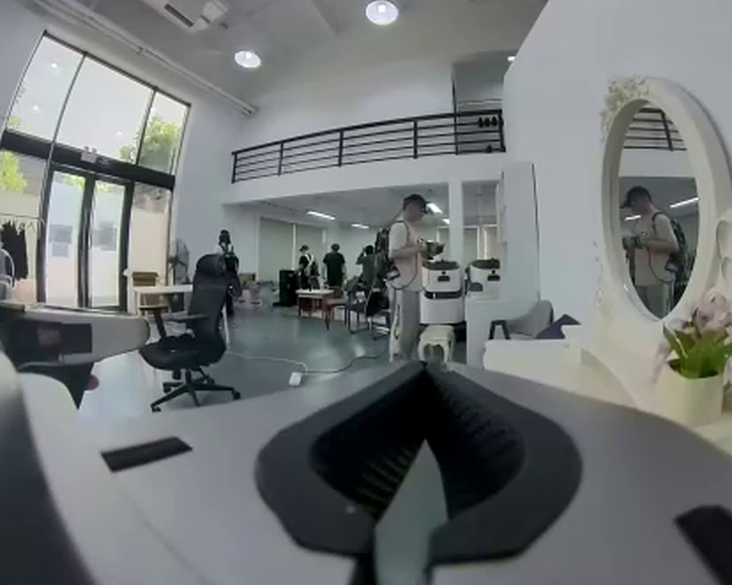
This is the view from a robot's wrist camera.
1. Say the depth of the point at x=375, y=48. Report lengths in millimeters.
3813 millimeters
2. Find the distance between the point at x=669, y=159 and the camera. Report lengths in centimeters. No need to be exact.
33 centimeters
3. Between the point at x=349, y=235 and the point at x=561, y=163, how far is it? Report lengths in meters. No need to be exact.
5.34 meters
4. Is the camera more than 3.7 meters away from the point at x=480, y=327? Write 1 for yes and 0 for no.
0
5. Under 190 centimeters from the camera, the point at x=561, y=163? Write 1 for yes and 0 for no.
1
